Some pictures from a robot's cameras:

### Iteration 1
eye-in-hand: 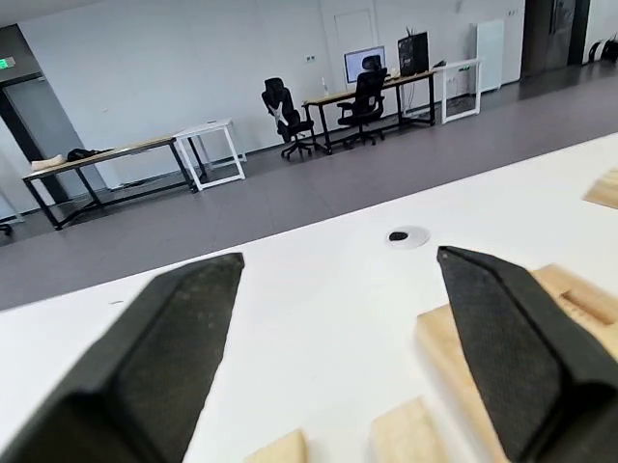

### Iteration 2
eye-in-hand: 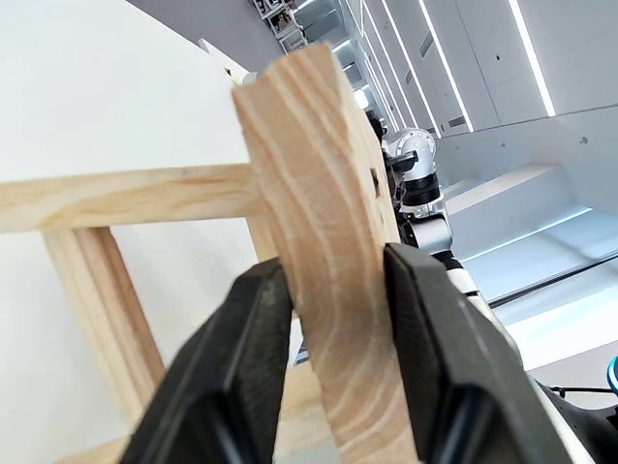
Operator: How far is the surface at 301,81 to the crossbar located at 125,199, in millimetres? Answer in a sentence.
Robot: My estimate is 81 mm.
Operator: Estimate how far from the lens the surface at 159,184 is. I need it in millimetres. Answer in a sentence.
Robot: I'd estimate 114 mm.
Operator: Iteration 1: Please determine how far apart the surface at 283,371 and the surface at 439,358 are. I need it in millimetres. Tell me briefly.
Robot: Looks like 133 mm.
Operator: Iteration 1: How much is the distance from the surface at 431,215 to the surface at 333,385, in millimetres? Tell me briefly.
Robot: Roughly 330 mm.
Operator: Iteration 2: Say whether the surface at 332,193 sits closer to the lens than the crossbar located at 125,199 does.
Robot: yes
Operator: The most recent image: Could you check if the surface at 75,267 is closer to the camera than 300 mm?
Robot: yes
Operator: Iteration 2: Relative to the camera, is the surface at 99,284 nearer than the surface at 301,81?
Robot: no
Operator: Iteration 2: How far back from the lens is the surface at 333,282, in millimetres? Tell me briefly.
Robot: About 82 mm from the camera.
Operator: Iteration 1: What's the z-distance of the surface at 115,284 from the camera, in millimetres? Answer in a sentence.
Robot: I'd estimate 460 mm.
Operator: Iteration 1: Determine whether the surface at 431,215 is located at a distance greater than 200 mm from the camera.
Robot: yes
